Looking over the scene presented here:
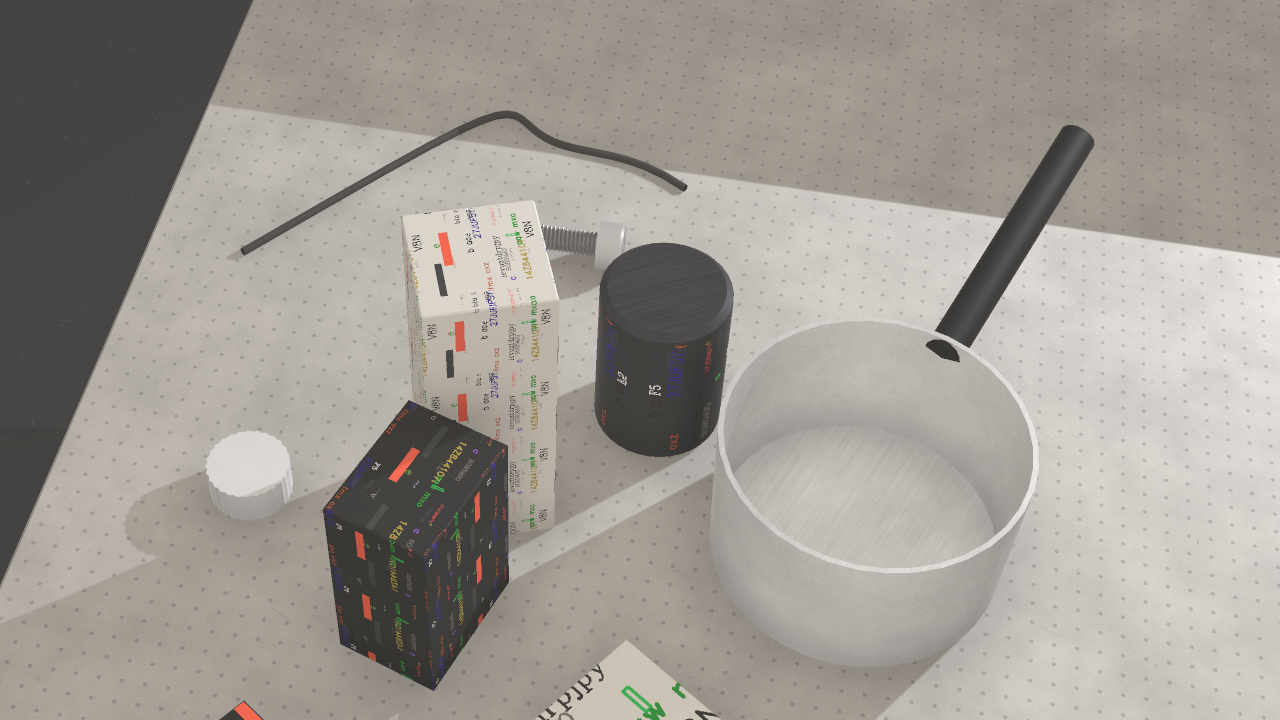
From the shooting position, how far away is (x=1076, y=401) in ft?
3.936

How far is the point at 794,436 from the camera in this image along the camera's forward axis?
1168 millimetres

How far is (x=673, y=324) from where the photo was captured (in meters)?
1.078

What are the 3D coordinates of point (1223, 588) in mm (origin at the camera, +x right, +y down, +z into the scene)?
(327, 128, 1118)

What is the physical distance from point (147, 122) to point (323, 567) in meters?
1.626

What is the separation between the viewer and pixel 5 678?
1046 millimetres

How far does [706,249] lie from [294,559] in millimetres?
337

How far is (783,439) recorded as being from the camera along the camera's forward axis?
116.6 cm

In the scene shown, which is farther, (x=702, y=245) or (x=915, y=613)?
(x=702, y=245)

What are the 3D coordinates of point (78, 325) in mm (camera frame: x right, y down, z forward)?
(-667, -41, 2374)

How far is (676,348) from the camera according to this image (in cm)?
107.9

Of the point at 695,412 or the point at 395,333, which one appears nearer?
the point at 695,412

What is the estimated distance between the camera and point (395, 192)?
128.4cm

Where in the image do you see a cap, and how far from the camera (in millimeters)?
[249,475], 1109 millimeters

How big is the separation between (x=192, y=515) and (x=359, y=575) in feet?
0.527

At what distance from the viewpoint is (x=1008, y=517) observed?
109.9cm

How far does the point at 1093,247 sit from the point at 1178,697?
1.080ft

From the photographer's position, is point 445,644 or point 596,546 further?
point 596,546
